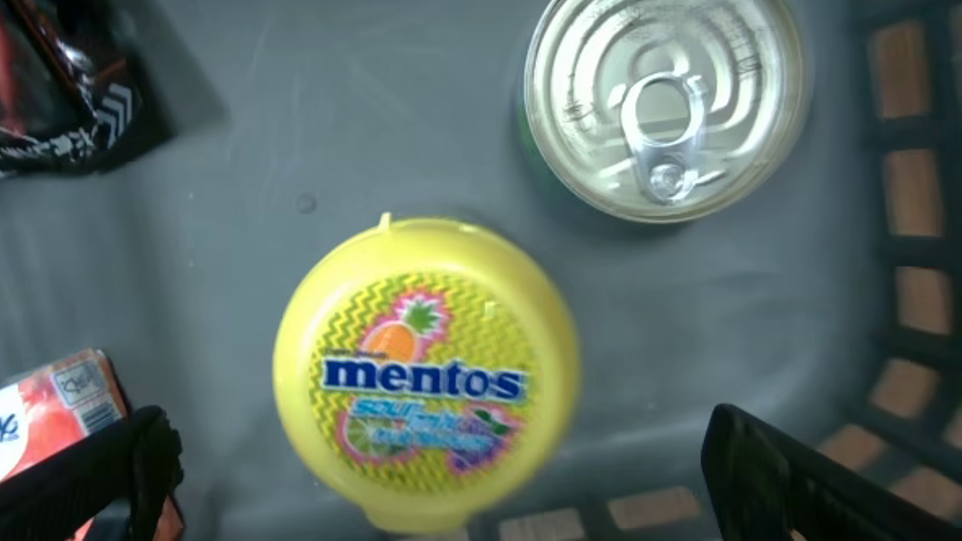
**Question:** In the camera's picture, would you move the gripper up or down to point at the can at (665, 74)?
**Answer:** up

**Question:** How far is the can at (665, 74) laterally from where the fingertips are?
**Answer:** right: 6.0 centimetres

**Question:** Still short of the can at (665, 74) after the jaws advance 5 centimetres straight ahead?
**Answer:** yep

